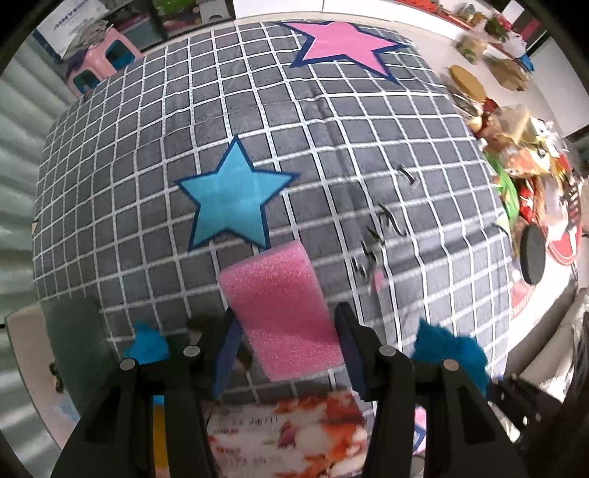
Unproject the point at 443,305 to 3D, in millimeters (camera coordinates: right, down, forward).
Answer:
(185, 64, 220)

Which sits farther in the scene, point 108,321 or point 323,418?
point 108,321

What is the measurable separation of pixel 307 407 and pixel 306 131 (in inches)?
11.75

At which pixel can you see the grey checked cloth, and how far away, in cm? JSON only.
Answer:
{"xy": [331, 147], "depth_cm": 23.1}

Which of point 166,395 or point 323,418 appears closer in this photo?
point 166,395

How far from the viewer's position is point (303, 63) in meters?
0.240

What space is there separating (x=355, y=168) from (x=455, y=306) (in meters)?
0.208

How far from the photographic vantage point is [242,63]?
239 millimetres

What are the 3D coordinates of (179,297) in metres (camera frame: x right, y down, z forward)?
(-0.117, 0.050, 0.219)

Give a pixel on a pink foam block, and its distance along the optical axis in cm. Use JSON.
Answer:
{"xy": [282, 311], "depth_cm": 10.4}

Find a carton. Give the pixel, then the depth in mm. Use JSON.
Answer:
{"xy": [287, 434], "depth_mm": 152}

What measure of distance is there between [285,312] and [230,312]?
0.026 meters

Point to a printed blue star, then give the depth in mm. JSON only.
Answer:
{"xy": [230, 200], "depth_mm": 227}

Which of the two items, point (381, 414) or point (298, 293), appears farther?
point (298, 293)

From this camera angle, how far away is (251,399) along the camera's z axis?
0.210 m

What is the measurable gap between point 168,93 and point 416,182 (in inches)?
14.19

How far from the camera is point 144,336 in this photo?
19.4cm

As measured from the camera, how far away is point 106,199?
0.225 meters

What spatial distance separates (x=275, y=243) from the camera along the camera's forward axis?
0.731 feet

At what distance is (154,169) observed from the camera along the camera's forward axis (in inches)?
8.99

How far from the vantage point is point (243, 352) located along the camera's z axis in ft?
0.707
